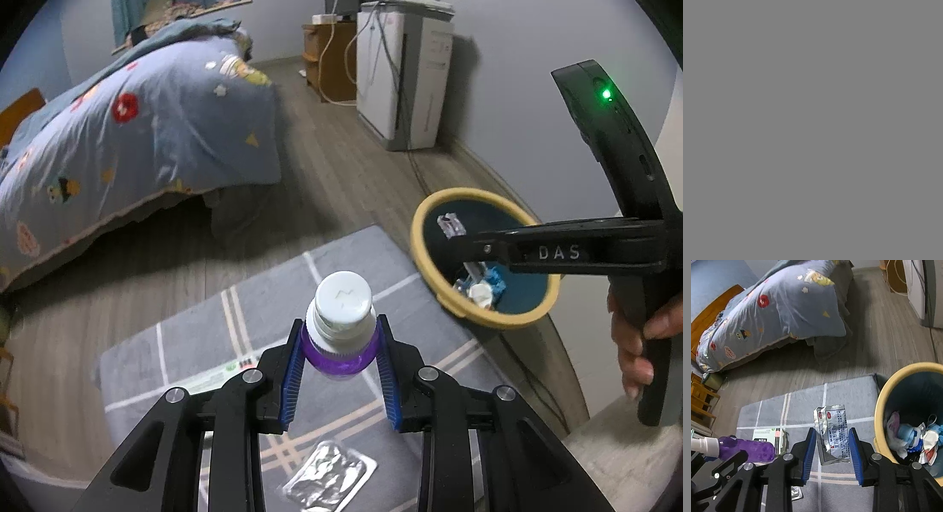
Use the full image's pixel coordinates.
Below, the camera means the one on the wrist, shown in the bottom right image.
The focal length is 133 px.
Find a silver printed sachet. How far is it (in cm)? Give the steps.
Location: (832, 431)
Edge pixels: (828, 405), (836, 462)
Apparent span = √((836 - 828)² + (462 - 405)²) = 58 px
Real span ≈ 5.5 cm
Depth = focal length · real span / apparent span = 133 · 5.5 / 58 = 12.6 cm
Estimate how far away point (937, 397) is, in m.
0.281
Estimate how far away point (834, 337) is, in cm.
64.5
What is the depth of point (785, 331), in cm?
55.6
